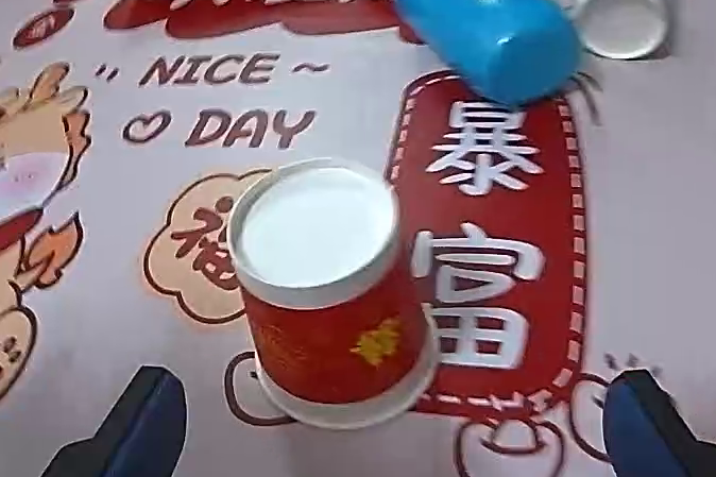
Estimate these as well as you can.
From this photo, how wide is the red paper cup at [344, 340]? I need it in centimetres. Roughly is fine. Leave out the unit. 5
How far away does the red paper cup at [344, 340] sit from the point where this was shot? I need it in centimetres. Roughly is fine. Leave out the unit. 20
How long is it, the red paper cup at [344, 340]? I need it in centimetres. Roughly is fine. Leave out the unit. 10
